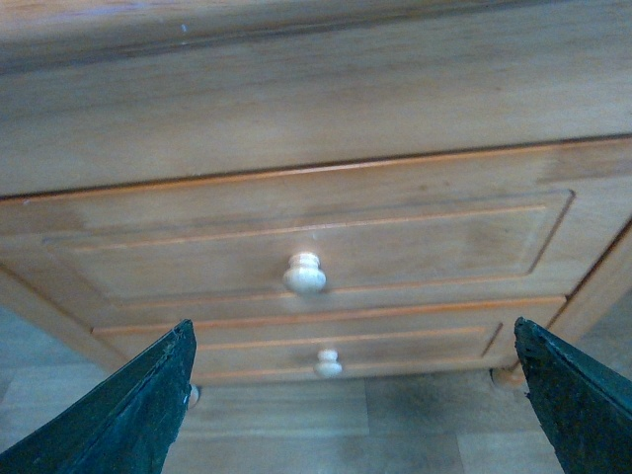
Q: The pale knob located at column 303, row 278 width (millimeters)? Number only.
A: 22
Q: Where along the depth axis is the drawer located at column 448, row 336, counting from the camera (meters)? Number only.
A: 0.330
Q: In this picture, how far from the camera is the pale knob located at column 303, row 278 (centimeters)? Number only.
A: 22.5
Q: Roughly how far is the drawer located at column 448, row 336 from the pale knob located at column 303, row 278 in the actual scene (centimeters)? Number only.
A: 16.9
